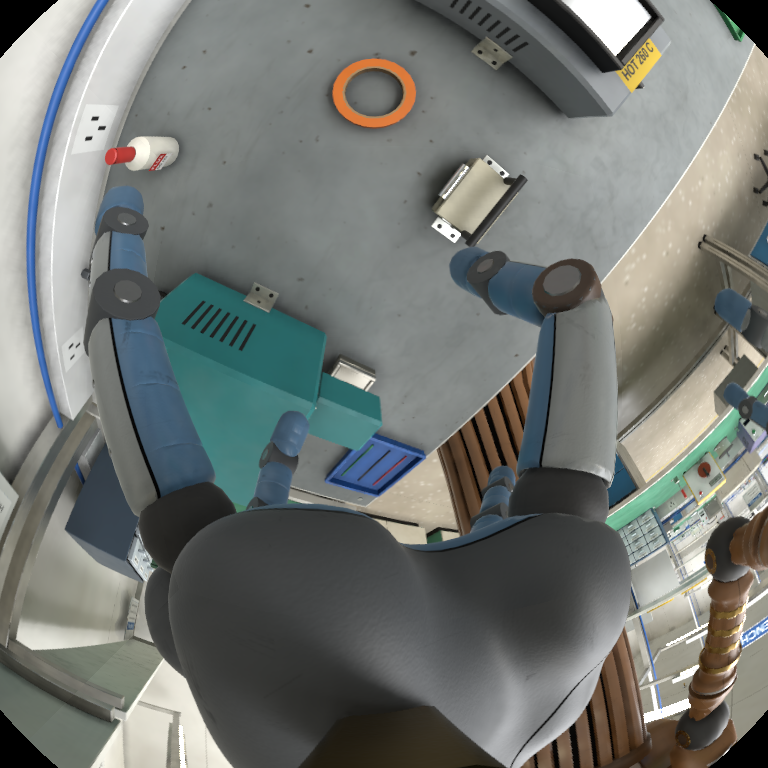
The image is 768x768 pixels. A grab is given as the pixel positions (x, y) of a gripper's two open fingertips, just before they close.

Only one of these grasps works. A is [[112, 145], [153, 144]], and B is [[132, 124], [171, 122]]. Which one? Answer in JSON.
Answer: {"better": "A", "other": "misses"}

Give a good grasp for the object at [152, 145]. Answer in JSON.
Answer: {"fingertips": [[133, 172], [134, 133]]}

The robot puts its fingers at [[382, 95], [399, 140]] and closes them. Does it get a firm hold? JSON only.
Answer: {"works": true}

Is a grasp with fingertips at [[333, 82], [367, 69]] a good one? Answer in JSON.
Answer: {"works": false, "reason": "finger_hits_object"}

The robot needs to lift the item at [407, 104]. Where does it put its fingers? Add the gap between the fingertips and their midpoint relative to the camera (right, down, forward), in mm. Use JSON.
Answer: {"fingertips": [[389, 96], [424, 101]], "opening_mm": 37, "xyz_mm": [24, -296, 215]}

